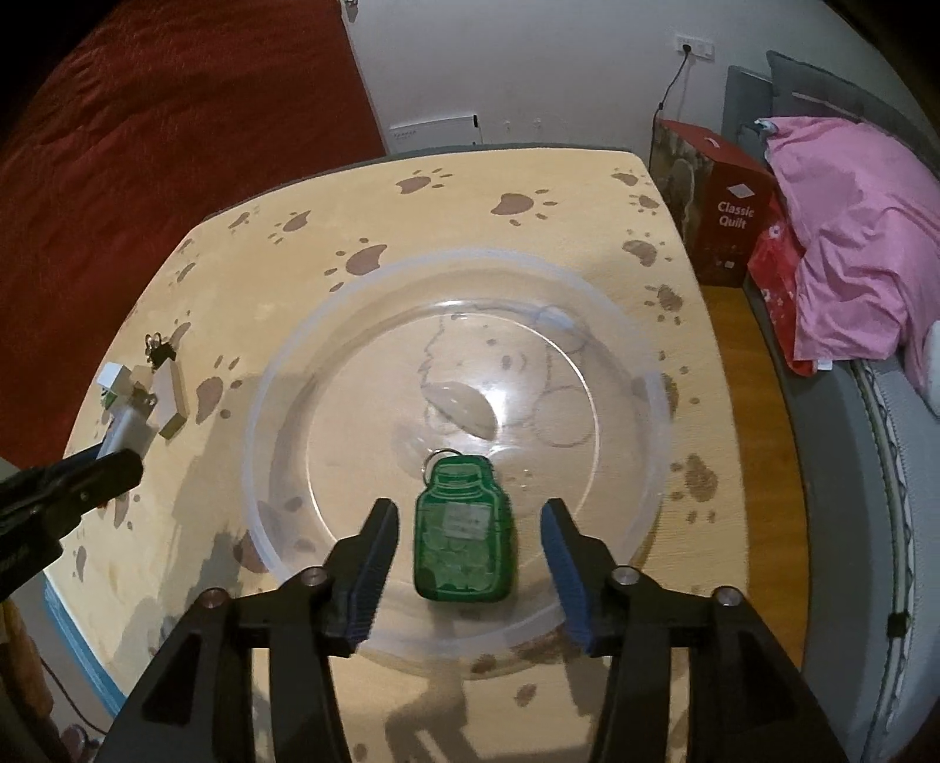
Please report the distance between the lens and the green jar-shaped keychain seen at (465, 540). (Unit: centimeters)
Roughly 14.7 cm from the viewpoint.
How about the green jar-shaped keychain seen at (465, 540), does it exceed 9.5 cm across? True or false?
false
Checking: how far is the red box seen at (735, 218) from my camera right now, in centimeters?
That's 83.9 cm.
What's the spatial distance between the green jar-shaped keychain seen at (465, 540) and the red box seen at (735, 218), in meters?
About 1.326 m.
